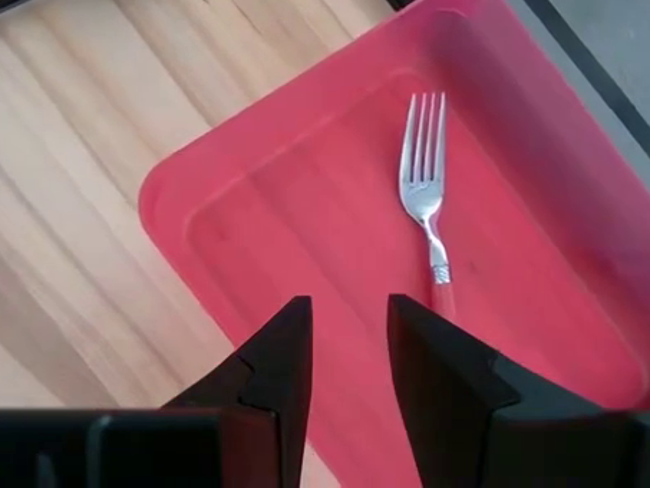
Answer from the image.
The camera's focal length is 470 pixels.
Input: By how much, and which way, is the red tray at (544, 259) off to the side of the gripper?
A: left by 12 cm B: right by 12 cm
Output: B
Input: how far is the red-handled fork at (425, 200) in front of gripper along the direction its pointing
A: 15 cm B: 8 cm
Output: A
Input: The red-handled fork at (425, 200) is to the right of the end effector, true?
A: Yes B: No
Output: A
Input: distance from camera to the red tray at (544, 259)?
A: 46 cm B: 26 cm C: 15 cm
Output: B
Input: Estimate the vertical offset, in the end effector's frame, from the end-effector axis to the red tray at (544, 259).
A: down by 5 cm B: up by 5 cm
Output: A
